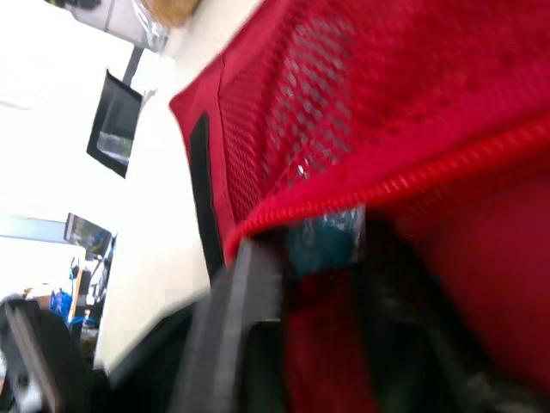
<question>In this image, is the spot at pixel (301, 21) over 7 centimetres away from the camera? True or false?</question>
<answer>True</answer>
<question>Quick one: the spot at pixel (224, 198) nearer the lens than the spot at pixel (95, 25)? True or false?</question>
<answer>True</answer>
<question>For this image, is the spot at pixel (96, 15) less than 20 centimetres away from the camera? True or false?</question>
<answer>False</answer>
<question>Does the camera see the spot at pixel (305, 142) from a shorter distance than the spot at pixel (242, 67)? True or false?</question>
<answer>True</answer>
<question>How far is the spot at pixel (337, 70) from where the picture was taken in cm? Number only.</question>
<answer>9.3</answer>
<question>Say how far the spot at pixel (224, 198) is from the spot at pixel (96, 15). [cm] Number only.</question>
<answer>56.7</answer>
